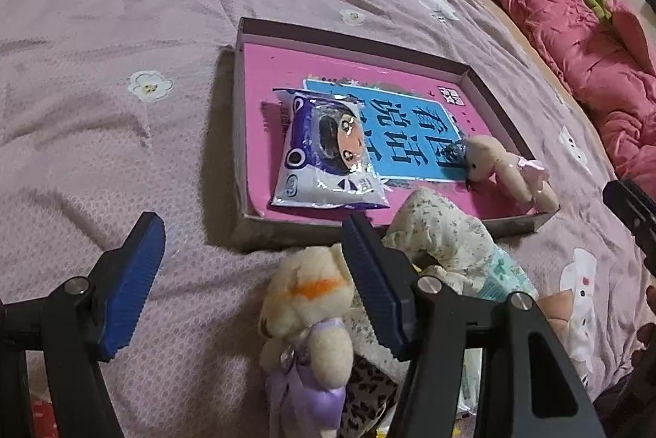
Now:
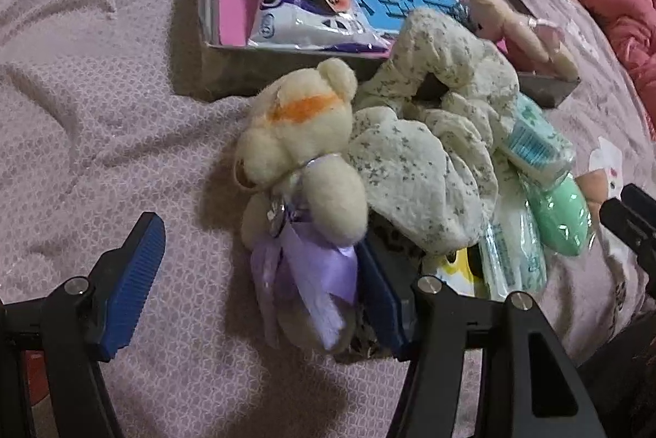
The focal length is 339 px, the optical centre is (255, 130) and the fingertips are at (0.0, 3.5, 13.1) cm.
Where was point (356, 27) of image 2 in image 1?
[365, 186]
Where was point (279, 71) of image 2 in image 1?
[300, 235]
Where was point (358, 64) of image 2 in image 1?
[364, 229]
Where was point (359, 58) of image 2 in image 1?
[365, 223]
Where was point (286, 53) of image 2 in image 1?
[307, 223]
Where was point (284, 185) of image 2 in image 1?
[295, 337]
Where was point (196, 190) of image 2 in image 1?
[226, 325]
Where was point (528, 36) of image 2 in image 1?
[515, 178]
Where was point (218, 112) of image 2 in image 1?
[247, 265]
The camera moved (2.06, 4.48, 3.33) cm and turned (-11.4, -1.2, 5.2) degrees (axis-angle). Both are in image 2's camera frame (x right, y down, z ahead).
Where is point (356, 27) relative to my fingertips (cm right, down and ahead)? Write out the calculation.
Match in image 1: (365, 186)
Lens distortion: too large to triangulate
Depth by eye ≈ 17.4 cm
Right of the camera ≈ 5.5 cm
Down from the camera ≈ -5.6 cm
Offset = (right, down, depth) − fingertips = (5.5, -5.6, 17.4) − (0.0, 3.5, 13.1) = (5.5, -9.1, 4.3) cm
Between the fingers? no
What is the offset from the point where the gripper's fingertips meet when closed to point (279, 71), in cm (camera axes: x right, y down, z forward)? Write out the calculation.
Match in image 1: (300, 235)
Lens distortion: small
With the camera's turn undone = (300, 235) rotated by (11.4, 1.2, -5.2) degrees = (311, 160)
Disparity in y = 160 − 71 = 89 px
Pixels from centre = 160 − 130 = 30 px
Depth = (focal length × move down − pixels from centre × move ahead) / disparity = (339 × 4.48 − 30 × 3.33) / 89 = (1518.72 − 99.9) / 89 = 1418.82 / 89 = 15.9 cm
Right of the camera = (x − centre x) × depth / focal length = (279 − 255) × 15.9 / 339 = 1.1 cm
Down from the camera = (y − centre y) × depth / focal length = (71 − 130) × 15.9 / 339 = -2.8 cm
Offset = (right, down, depth) − fingertips = (1.1, -2.8, 15.9) − (0.0, 3.5, 13.1) = (1.1, -6.3, 2.8) cm
Between the fingers? no
